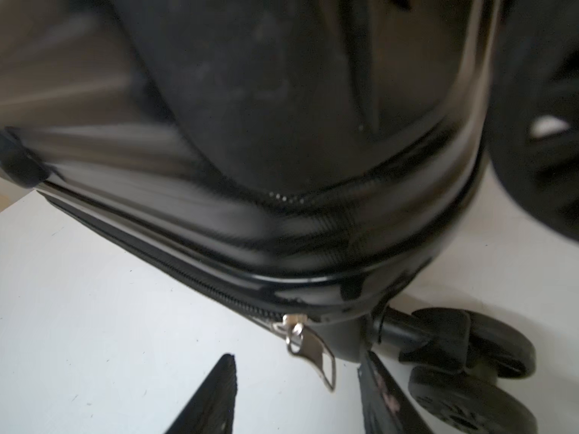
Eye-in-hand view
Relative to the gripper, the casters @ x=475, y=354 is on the right.
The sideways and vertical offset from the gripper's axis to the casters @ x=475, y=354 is 9.1 centimetres to the right and 2.2 centimetres down.
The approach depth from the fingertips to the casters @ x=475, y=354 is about 2.4 centimetres.
